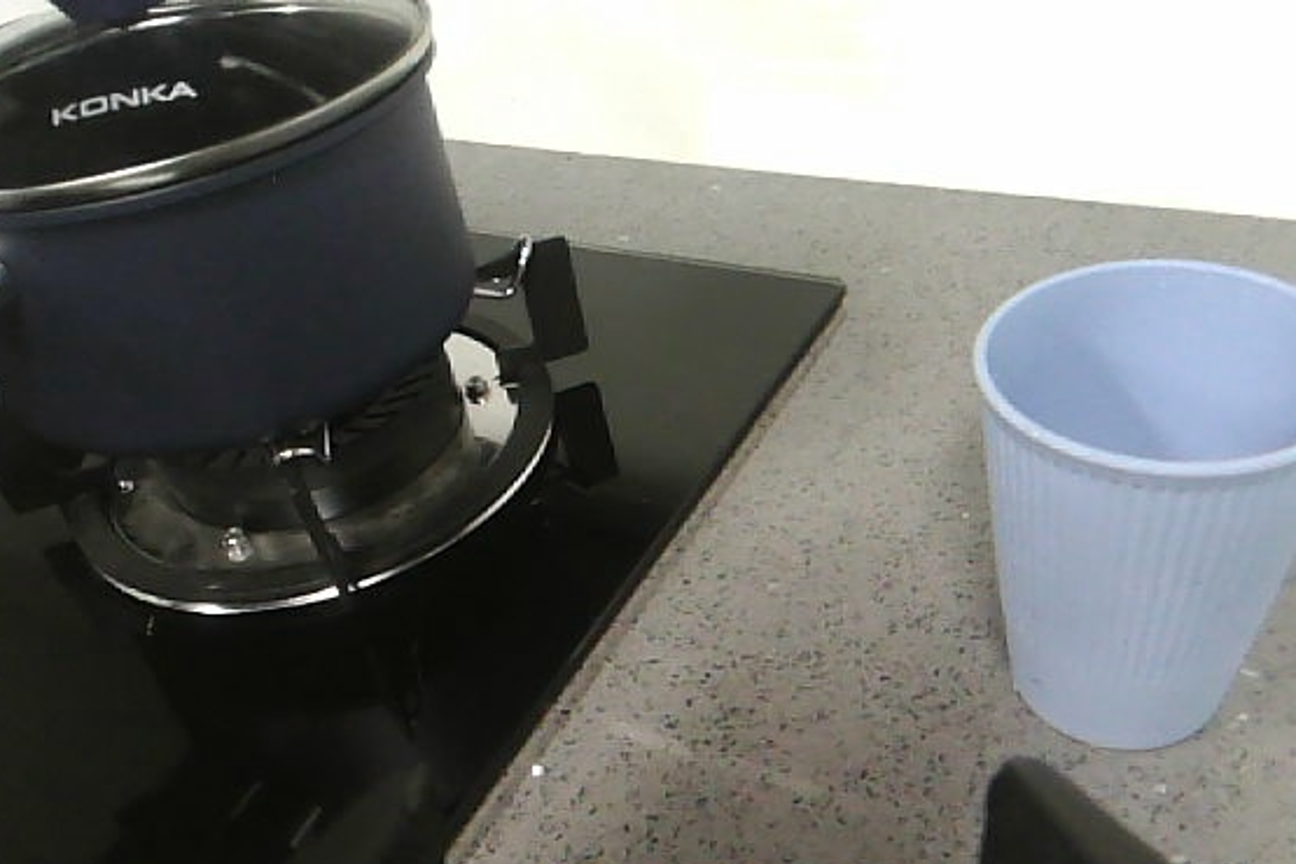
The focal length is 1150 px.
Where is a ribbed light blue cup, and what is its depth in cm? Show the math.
Pixel: (1175, 402)
Endpoints: (1016, 687), (1226, 267)
Apparent size = √((1226 − 1016)² + (687 − 267)²) = 470 px
Actual size ≈ 11.8 cm
Depth = focal length × actual size / apparent size = 1150 × 11.8 / 470 = 28.9 cm
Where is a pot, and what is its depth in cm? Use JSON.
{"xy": [220, 251], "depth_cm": 30.3}
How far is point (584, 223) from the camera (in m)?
0.565
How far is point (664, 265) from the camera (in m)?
0.512
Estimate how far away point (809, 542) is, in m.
0.379
